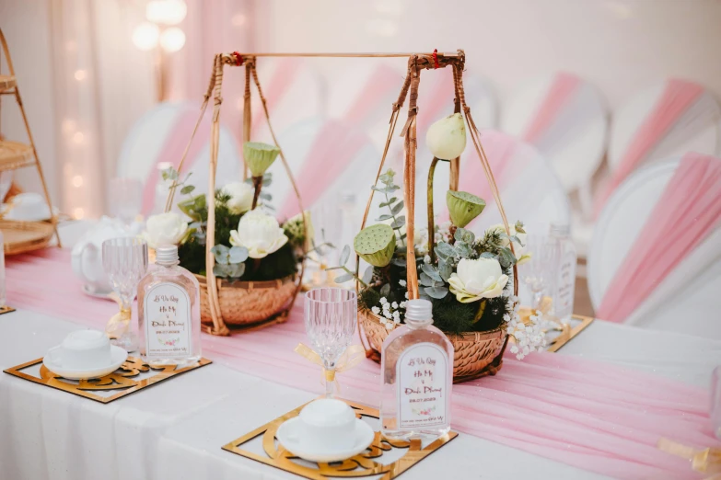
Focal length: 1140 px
From the viewpoint of this photo, the white plate at pixel (323,456) is 1.2 meters away.
The camera sees pixel (194,390) at a depth of 1.4 meters.
Between the woven rattan basket at pixel (469,343) and pixel (211,321), the greater distance from the camera belongs to pixel (211,321).
The camera's distance to the clear glass bottle at pixel (415,377) comes out to 1.2 meters.
A straight line from the woven rattan basket at pixel (469,343) to the wine glass at pixel (124,283) would be 0.5 meters long.
The scene depth at the wine glass at pixel (124,283) is 1.5 meters.
